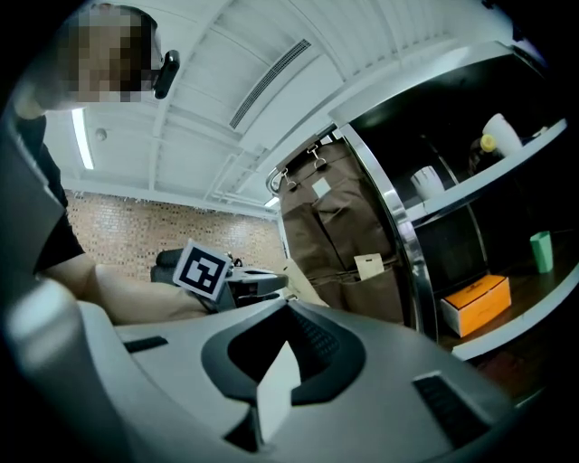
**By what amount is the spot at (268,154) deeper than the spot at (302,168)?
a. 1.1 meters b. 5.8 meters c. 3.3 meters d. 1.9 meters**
d

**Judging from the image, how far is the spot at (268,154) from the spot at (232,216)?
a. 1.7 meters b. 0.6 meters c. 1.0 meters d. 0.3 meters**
a

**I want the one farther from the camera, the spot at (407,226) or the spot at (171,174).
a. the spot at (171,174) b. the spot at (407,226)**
a

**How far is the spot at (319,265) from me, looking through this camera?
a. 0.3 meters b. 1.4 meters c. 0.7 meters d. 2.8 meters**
a

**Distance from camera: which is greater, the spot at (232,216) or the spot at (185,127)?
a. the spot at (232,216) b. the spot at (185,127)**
a

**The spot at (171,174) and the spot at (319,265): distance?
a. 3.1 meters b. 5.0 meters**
a

